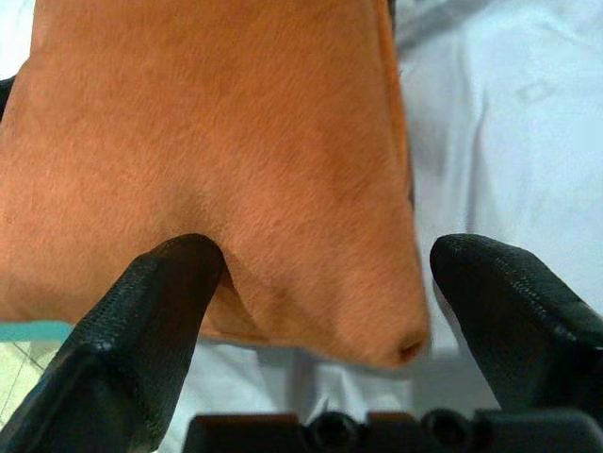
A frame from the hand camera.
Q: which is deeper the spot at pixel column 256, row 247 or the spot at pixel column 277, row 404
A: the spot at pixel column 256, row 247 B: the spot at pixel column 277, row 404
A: B
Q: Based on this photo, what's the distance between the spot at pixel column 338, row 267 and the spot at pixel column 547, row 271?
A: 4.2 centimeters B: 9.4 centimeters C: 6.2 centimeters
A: A
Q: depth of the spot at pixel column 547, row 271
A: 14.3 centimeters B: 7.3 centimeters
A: B
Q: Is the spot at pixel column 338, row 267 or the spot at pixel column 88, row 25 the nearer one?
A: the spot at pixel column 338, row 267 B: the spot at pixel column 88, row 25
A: A
